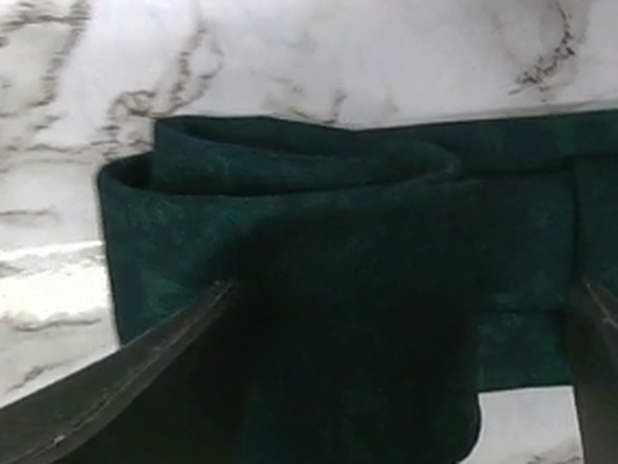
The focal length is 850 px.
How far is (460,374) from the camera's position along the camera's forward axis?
6.57 inches

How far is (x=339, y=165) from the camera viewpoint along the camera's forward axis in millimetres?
170

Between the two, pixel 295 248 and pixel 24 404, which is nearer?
pixel 24 404

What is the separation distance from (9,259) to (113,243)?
0.035m

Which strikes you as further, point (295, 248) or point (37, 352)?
point (37, 352)

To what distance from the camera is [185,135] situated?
178mm

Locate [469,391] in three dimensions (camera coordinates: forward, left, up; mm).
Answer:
(171, -33, -32)

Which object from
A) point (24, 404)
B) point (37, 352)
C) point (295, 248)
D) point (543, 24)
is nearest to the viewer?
point (24, 404)

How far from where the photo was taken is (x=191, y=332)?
4.83 inches

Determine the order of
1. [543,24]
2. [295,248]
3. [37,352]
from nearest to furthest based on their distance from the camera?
[295,248]
[543,24]
[37,352]

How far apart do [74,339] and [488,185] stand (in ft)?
0.322

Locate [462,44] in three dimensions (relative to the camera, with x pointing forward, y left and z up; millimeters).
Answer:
(181, -33, 41)

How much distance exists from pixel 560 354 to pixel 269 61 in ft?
0.305

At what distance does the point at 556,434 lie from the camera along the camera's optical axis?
0.681 ft

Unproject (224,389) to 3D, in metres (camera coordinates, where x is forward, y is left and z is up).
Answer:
(0.135, 0.013, -0.024)

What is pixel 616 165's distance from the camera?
18.0cm

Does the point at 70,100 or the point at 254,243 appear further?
the point at 70,100

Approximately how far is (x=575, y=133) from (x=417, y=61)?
0.039 m

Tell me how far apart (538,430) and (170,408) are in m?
0.124

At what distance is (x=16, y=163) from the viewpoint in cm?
18.9

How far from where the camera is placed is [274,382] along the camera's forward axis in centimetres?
16.3

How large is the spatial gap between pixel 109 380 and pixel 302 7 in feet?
0.331

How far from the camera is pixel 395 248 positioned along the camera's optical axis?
155mm
